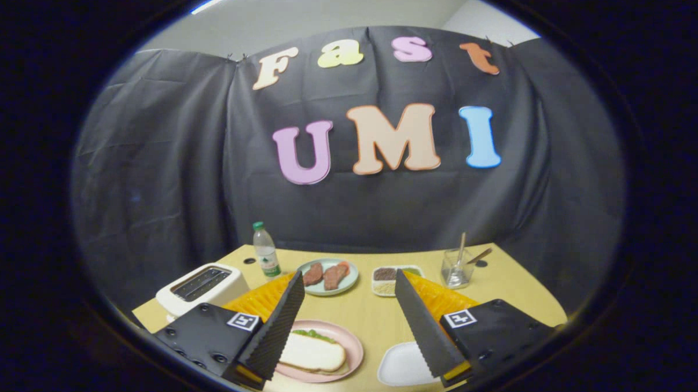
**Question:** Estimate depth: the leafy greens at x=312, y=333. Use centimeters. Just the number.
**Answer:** 29.8

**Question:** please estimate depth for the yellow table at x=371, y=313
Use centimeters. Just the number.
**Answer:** 38.3

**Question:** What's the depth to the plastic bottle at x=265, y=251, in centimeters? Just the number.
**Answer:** 50.4

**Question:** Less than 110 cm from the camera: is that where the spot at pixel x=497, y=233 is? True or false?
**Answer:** True.

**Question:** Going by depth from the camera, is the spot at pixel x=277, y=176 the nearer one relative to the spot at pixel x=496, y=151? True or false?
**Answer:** False.

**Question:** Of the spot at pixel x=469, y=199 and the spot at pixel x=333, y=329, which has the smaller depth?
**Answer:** spot at pixel x=333, y=329

